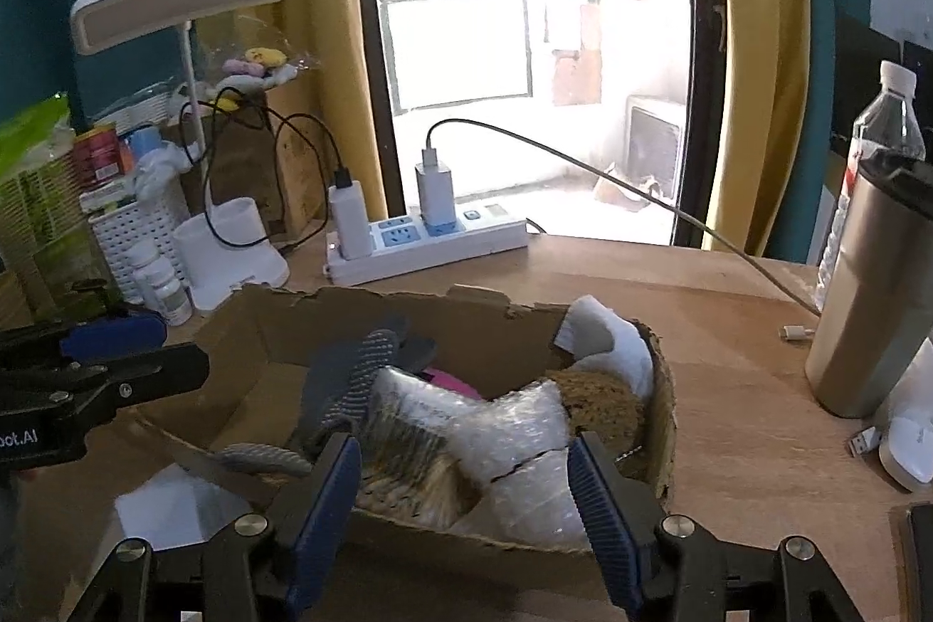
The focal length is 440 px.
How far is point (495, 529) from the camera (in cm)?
15.2
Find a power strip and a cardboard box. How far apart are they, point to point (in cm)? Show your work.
Power strip: pixel (408, 245), depth ~ 38.3 cm
Cardboard box: pixel (262, 339), depth ~ 29.4 cm
Difference across the image ~ 12.5 cm
Depth difference = 38.3 - 29.4 = 8.9 cm
Distance = sqrt(difference across the image**2 + depth difference**2) = sqrt(12.5**2 + 8.9**2) = 15.3 cm
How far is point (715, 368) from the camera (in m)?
0.27
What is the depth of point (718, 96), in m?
0.86
